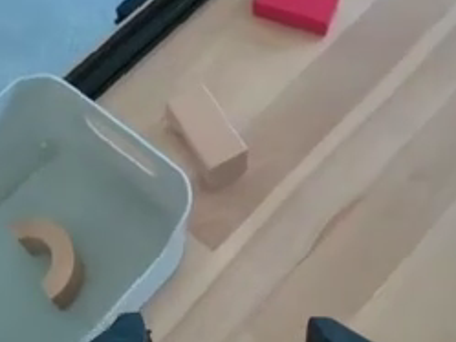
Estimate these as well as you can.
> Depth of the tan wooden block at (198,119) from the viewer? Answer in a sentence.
Measured from the camera, the tan wooden block at (198,119) is 40.1 centimetres away.
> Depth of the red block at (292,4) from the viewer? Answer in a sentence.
Measured from the camera, the red block at (292,4) is 44.9 centimetres away.
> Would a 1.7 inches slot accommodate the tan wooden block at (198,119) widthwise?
Yes.
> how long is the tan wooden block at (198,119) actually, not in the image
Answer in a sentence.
In real life, the tan wooden block at (198,119) is about 6.9 centimetres long.
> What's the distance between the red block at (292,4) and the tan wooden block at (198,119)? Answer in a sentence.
The distance from the red block at (292,4) to the tan wooden block at (198,119) is 13.1 centimetres.
